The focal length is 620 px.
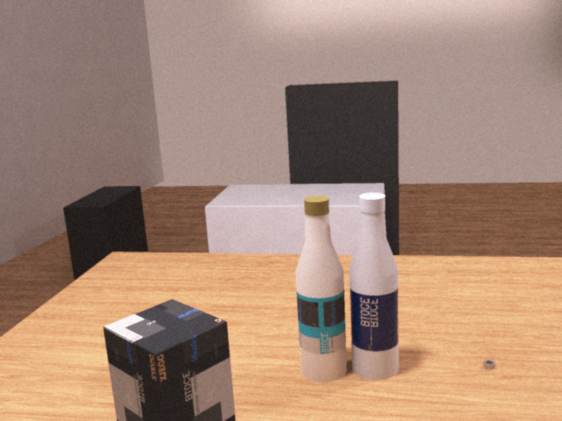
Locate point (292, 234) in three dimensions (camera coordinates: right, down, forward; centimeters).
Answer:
(4.1, 8.5, 217.5)

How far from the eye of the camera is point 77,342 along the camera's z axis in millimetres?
921

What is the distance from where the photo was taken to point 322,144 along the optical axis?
8.245 feet

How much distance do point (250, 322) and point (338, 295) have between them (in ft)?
0.791

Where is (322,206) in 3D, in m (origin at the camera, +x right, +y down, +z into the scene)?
(0.049, -0.005, 0.733)

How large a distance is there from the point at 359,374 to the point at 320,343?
0.071 m

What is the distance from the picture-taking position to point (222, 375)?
497 mm

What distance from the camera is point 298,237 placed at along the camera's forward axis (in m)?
2.173

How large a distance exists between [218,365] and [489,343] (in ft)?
1.619

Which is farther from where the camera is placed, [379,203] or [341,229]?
[341,229]

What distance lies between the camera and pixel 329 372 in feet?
2.542

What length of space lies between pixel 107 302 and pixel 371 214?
1.782 ft

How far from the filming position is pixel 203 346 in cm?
47.8

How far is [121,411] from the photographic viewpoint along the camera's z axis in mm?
507

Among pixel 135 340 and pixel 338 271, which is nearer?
pixel 135 340

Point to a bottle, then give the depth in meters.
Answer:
[320, 298], 0.747 meters

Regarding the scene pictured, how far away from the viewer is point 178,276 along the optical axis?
3.809ft

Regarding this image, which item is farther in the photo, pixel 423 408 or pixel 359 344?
pixel 359 344
